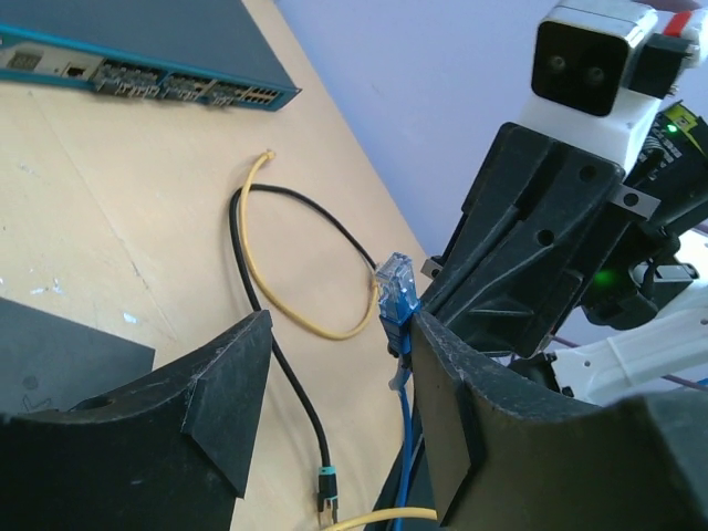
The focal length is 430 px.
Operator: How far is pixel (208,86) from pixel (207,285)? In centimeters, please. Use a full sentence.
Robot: In the real scene, pixel (208,86) and pixel (207,285) are separated by 22.0 centimetres, point to point.
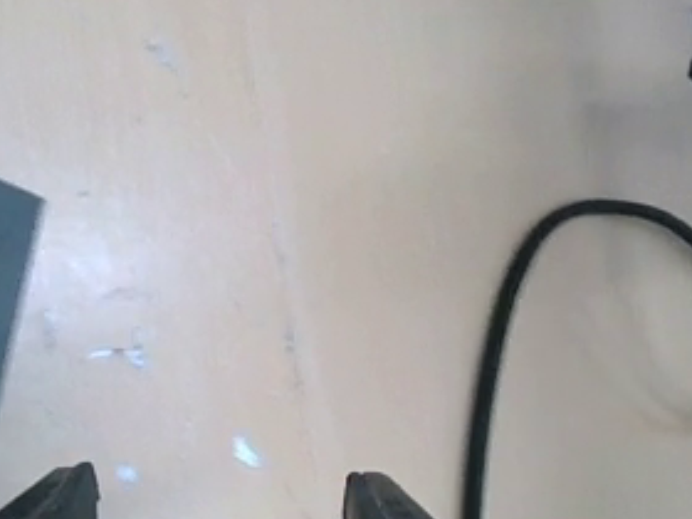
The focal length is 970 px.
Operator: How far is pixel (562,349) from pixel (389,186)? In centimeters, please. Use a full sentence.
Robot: In the real scene, pixel (562,349) and pixel (389,186) are separated by 10.9 centimetres, point to point.
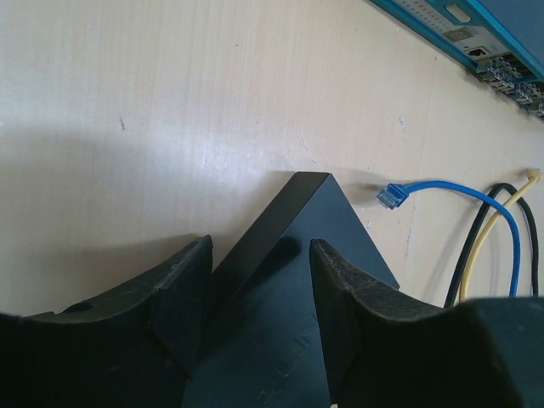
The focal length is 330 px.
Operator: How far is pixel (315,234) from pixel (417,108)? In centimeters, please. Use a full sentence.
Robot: In the real scene, pixel (315,234) and pixel (417,108) are separated by 14.7 centimetres, point to point.
